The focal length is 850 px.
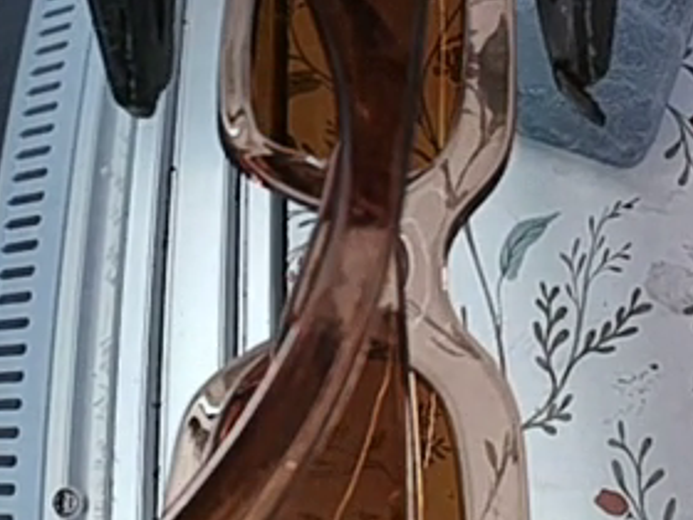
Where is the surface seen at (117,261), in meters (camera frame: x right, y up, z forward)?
(-0.086, -0.001, 0.311)

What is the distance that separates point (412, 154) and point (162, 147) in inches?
9.37

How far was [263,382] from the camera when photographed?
9.2cm

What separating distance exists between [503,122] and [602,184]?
17.7cm

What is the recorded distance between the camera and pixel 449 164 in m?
0.109

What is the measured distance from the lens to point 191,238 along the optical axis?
309mm

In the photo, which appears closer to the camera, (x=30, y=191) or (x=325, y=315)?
(x=325, y=315)

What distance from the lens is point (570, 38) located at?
125mm

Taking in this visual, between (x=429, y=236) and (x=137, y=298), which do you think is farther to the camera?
(x=137, y=298)

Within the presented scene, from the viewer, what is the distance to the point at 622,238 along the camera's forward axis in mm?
270

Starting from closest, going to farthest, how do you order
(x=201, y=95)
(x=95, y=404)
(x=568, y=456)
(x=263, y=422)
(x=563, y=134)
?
1. (x=263, y=422)
2. (x=568, y=456)
3. (x=563, y=134)
4. (x=95, y=404)
5. (x=201, y=95)

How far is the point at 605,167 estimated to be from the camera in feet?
0.916

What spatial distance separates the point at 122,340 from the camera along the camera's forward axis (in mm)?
301

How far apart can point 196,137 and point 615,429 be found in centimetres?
19.0

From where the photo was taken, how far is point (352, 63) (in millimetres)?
110

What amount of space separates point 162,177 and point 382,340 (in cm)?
24.6

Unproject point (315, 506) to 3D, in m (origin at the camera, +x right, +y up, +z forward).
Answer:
(-0.003, -0.026, 0.087)

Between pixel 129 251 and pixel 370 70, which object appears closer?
pixel 370 70

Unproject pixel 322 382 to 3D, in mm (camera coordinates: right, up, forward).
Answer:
(-3, -13, 91)

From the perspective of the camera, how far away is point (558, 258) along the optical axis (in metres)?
0.273

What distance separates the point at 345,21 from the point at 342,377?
49mm

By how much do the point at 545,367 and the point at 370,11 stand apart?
0.573 feet

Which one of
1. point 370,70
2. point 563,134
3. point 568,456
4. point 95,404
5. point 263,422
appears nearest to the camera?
point 263,422
